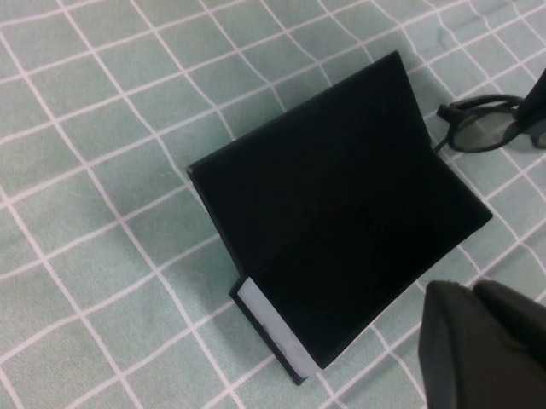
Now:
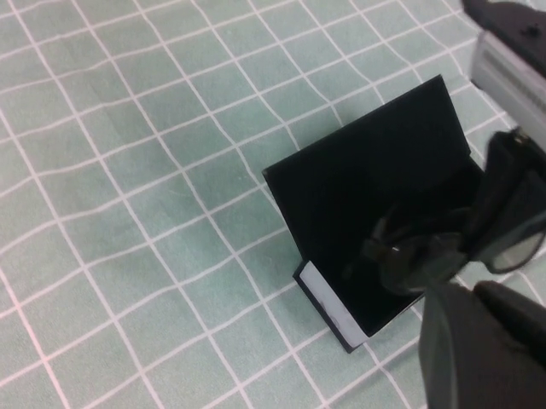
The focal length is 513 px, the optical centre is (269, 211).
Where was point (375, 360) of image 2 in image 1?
[329, 391]
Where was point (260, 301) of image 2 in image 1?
[189, 328]
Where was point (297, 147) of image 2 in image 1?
[231, 137]
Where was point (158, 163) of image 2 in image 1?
[55, 157]
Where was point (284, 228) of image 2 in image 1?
[218, 236]
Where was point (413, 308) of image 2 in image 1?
[372, 327]
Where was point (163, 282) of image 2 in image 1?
[60, 312]
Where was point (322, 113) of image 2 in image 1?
[260, 96]
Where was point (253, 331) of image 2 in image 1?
[180, 367]
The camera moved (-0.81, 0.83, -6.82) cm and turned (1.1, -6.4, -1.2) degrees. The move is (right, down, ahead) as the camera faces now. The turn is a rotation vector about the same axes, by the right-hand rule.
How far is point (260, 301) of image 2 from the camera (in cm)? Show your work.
Match in image 1: (189, 328)
Lens distortion: small
Without the rotation = (189, 328) rotated by (-1.1, 6.4, 1.2) degrees = (244, 336)
Shift in y = 336 − 301 = 35 px
Pixels from centre = 336 − 211 = 125 px
Depth = (focal length × move down − pixels from centre × move ahead) ÷ shift = (513 × 0.83 − 125 × (-6.82)) ÷ 35 = (425.79 − (-852.5)) ÷ 35 = 1278.29 ÷ 35 = 36.5 cm
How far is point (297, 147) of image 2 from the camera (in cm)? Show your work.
Match in image 1: (231, 137)
Lens distortion: small
Without the rotation = (231, 137) rotated by (-1.1, 6.4, 1.2) degrees = (290, 147)
Shift in x = 290 − 297 = -7 px, too small to triangulate
Depth ≈ 42.2 cm
